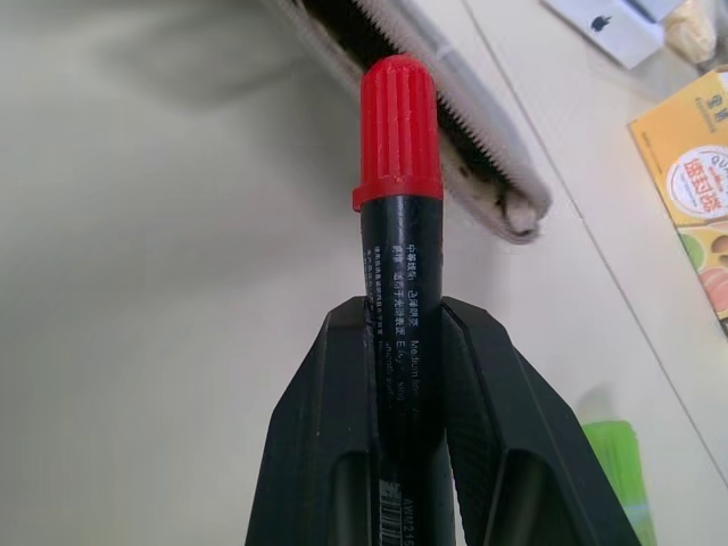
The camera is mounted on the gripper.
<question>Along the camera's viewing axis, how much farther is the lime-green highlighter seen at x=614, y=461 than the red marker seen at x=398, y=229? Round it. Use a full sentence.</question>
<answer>With the red marker seen at x=398, y=229 set to zero depth, the lime-green highlighter seen at x=614, y=461 sits at 0.13m.</answer>
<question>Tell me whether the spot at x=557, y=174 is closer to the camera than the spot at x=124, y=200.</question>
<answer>No.</answer>
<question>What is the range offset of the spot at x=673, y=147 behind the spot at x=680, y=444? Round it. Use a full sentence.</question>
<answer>Behind the spot at x=680, y=444, at a greater camera distance, sits the spot at x=673, y=147, by 0.04m.</answer>
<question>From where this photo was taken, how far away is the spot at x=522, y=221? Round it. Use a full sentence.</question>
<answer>The depth of the spot at x=522, y=221 is 0.13m.</answer>
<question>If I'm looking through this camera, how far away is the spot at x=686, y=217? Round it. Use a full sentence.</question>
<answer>From the look of it, the spot at x=686, y=217 is 0.31m from the camera.</answer>
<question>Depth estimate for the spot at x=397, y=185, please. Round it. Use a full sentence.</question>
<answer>In camera coordinates, the spot at x=397, y=185 has a depth of 0.09m.</answer>
